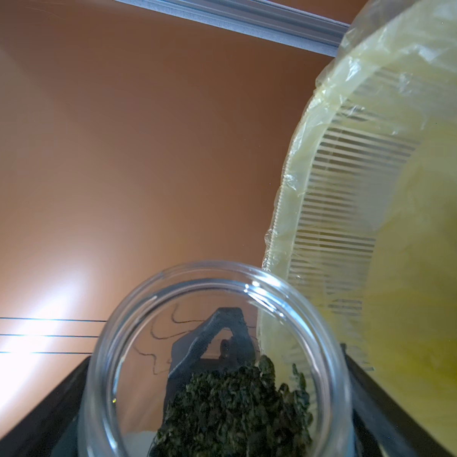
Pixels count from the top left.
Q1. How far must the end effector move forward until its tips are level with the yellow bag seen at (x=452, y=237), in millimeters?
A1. approximately 149 mm

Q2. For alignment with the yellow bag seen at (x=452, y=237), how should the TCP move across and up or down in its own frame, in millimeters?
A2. right: 221 mm; down: 31 mm

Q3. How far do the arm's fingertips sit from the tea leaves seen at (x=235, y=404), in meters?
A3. approximately 0.024 m

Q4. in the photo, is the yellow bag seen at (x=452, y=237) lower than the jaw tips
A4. no

